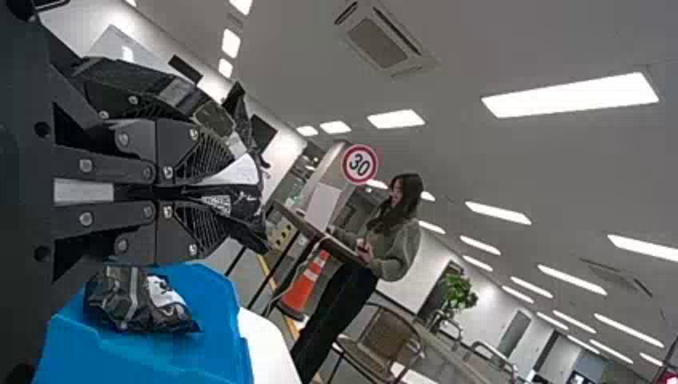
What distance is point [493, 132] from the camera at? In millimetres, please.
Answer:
3447
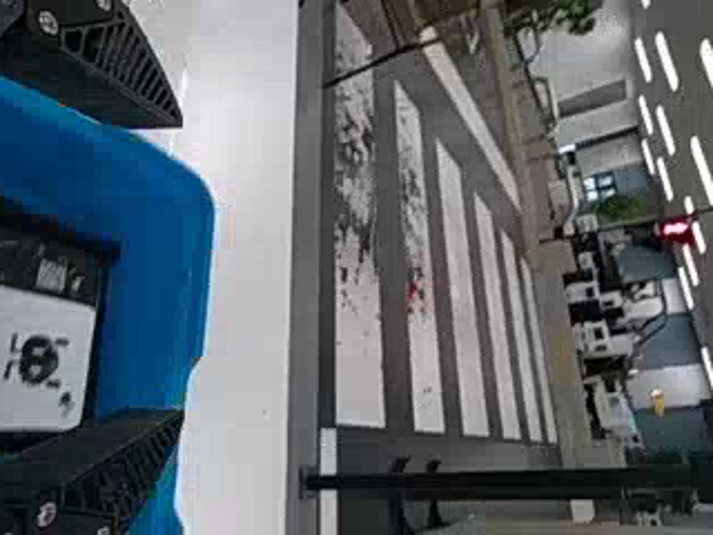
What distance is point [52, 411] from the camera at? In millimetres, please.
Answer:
244
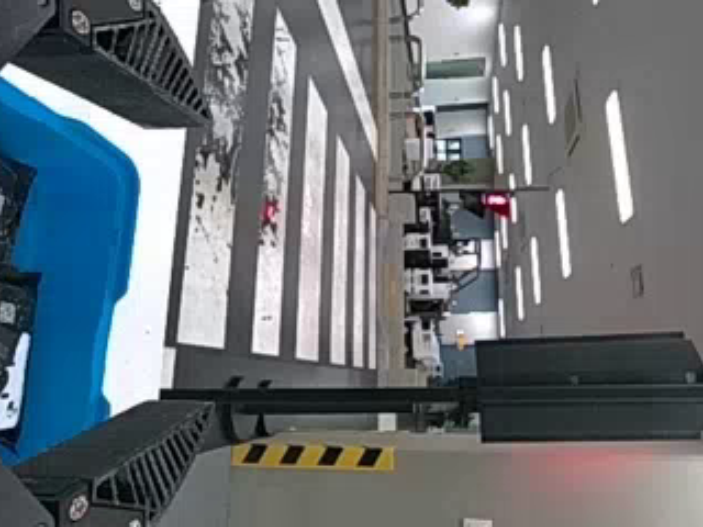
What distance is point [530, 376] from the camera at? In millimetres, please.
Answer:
1557
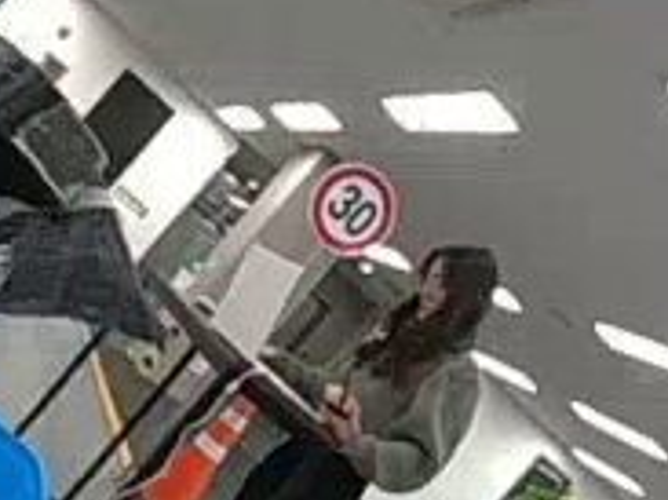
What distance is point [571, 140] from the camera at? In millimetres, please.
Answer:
3868
